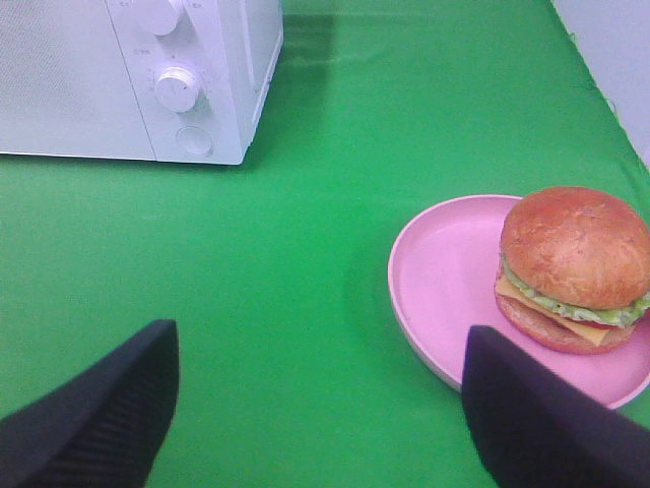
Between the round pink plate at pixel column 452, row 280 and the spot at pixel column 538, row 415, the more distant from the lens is the round pink plate at pixel column 452, row 280.
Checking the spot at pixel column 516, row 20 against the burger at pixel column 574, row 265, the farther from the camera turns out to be the spot at pixel column 516, row 20.
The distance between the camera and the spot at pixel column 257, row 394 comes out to 37 centimeters.
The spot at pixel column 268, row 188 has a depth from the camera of 53 centimeters.
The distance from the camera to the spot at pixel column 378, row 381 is 38 centimeters.
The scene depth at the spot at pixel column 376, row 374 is 38 centimeters.
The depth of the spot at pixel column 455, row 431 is 35 centimeters.
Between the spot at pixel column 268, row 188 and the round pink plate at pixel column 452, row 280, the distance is 21 centimeters.
